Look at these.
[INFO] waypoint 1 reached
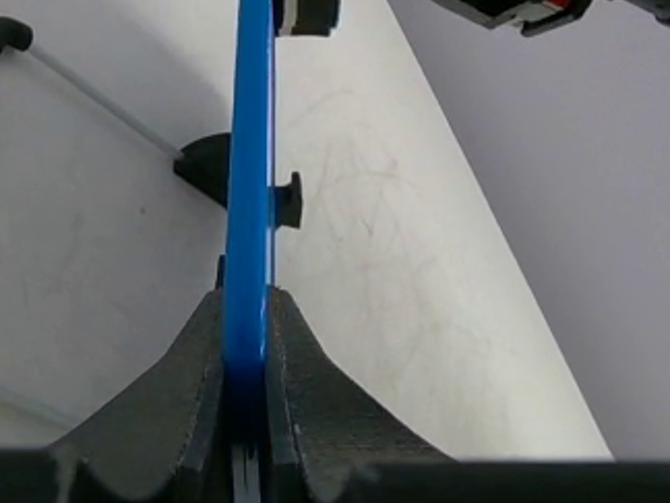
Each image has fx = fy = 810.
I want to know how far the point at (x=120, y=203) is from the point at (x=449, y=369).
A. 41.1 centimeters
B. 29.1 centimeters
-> B. 29.1 centimeters
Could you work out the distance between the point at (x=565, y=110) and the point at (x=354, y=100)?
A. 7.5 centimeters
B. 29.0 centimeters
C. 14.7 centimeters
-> B. 29.0 centimeters
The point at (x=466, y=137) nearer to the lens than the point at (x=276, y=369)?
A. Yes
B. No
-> B. No
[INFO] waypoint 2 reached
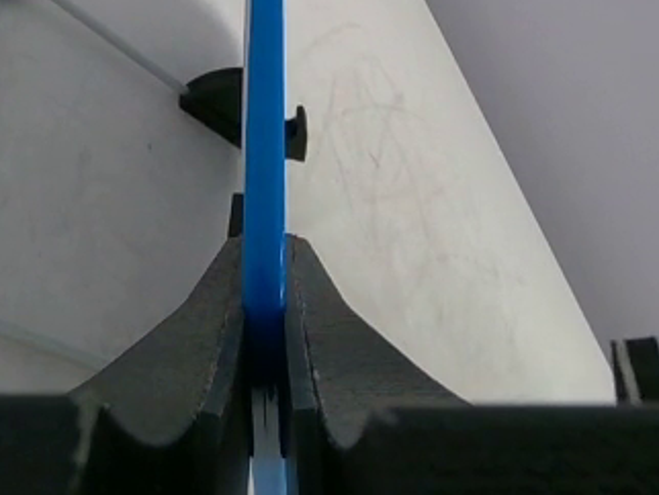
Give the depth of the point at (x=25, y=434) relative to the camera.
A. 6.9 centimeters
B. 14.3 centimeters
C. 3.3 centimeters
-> C. 3.3 centimeters
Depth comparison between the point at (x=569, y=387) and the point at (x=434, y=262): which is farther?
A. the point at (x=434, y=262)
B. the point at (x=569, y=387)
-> B. the point at (x=569, y=387)
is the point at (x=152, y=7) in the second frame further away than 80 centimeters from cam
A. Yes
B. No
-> B. No
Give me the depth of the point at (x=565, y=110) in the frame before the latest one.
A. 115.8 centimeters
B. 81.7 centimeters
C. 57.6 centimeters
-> B. 81.7 centimeters
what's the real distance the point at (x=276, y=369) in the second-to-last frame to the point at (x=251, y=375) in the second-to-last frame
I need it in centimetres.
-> 0.3 centimeters
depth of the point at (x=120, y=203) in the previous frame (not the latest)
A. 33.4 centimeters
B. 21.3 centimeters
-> A. 33.4 centimeters
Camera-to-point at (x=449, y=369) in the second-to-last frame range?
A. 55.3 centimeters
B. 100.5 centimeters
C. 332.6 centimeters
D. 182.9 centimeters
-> A. 55.3 centimeters
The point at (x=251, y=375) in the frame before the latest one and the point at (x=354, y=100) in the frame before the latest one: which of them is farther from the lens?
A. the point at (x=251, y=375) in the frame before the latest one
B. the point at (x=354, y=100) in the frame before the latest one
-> B. the point at (x=354, y=100) in the frame before the latest one
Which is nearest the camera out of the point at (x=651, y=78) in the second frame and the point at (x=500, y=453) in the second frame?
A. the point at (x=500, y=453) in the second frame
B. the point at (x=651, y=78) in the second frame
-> A. the point at (x=500, y=453) in the second frame
